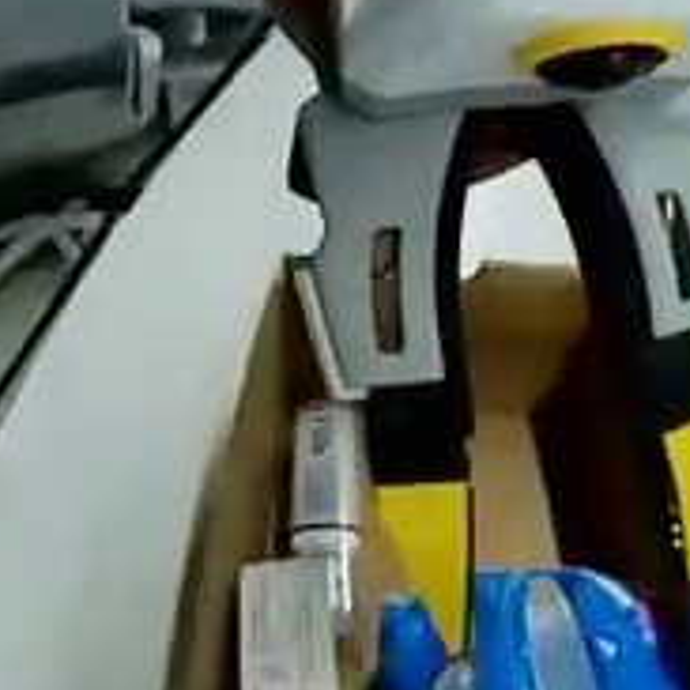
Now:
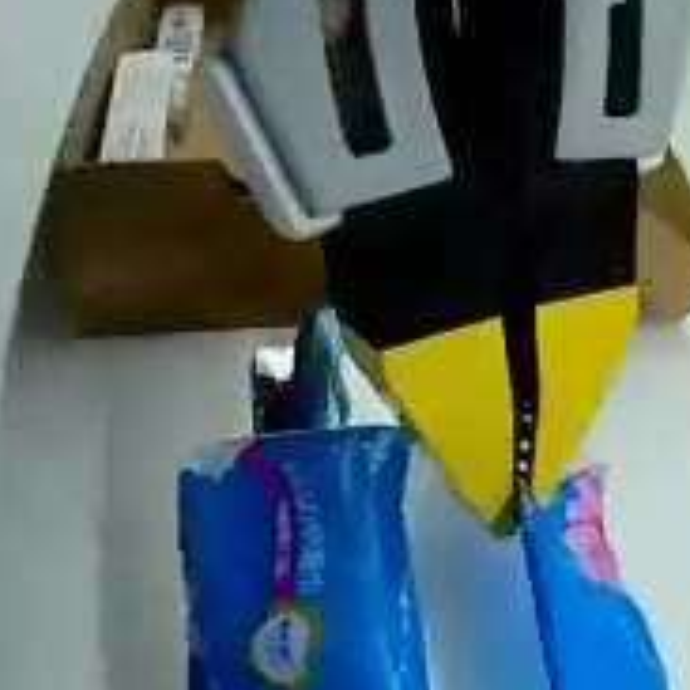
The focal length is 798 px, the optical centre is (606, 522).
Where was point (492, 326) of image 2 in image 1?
moved
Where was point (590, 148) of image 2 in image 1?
moved
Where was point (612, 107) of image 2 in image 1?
moved
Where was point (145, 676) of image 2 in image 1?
out of view
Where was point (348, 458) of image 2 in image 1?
moved
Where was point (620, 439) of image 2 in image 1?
out of view
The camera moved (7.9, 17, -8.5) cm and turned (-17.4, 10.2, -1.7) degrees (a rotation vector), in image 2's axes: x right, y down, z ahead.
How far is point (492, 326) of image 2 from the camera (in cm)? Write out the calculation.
Same point in image 1: it moved, so can't triangulate
Estimated depth ≈ 12.1 cm
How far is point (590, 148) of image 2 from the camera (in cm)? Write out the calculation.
Same point in image 1: it moved, so can't triangulate
Estimated depth ≈ 11.5 cm
